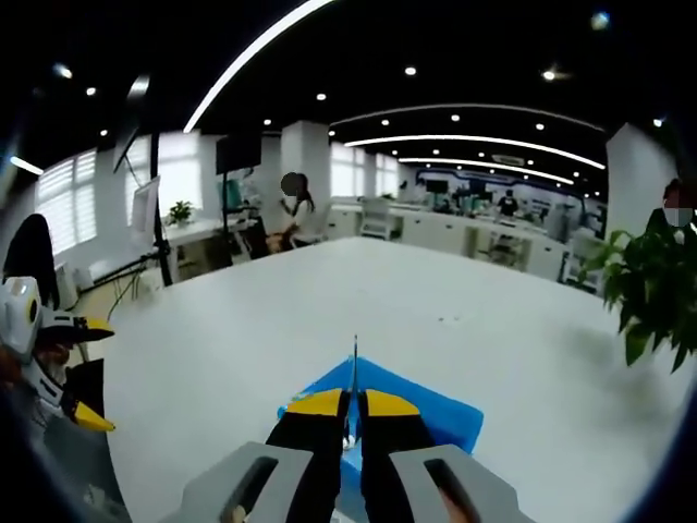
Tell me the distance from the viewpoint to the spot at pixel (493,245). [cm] approximately 368.4 cm
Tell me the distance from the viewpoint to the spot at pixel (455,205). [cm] approximately 464.9 cm
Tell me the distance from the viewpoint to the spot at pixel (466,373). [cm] approximately 29.4 cm
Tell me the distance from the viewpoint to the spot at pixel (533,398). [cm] approximately 22.0 cm
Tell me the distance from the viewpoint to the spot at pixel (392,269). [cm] approximately 72.1 cm
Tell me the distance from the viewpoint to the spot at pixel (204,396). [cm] approximately 23.4 cm
